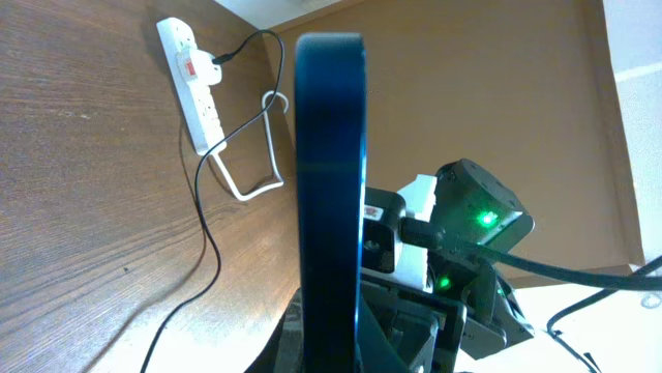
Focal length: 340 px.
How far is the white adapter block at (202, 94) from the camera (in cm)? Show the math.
Real size ≈ 19.0 cm
Opposite edges: (179, 20), (218, 141)
Size in the image = √((218 - 179)² + (141 - 20)²) = 127 px
Depth = focal length · real size / size in the image = 340 · 19.0 / 127 = 50.9 cm
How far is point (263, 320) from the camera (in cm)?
59.5
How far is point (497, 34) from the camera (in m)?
0.81
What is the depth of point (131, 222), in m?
0.38
